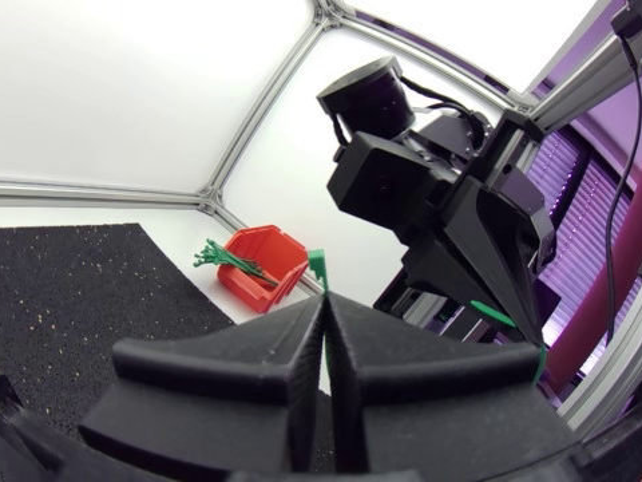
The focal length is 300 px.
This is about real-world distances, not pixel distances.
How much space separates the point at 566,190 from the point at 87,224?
304.6 cm

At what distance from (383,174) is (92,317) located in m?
0.399

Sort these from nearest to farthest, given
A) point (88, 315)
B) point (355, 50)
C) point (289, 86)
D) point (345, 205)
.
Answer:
1. point (345, 205)
2. point (88, 315)
3. point (355, 50)
4. point (289, 86)

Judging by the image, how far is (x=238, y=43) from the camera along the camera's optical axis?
2.106 ft

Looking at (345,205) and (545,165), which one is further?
(545,165)

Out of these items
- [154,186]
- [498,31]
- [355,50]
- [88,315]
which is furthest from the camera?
[355,50]

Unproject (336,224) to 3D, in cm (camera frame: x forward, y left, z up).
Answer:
(86.5, -4.4, 4.8)

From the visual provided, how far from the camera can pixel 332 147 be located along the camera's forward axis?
0.848 m

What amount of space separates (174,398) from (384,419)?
31mm

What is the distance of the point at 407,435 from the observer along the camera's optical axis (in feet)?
0.102

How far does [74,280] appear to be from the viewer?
335mm

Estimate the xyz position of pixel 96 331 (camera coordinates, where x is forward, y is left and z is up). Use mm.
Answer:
(303, 289, -123)

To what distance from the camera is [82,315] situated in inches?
11.91

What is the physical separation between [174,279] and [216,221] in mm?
429

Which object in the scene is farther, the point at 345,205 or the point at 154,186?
the point at 154,186

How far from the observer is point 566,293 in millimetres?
2044

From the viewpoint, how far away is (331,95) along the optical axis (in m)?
0.197

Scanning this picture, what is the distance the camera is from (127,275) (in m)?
0.435

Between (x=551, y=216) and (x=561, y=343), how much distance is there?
1.128m

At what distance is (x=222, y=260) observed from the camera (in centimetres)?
52.7

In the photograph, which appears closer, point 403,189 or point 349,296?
point 403,189

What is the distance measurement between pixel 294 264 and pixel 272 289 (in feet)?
0.295

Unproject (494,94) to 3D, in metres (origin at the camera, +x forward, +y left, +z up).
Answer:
(0.677, -0.487, 0.401)
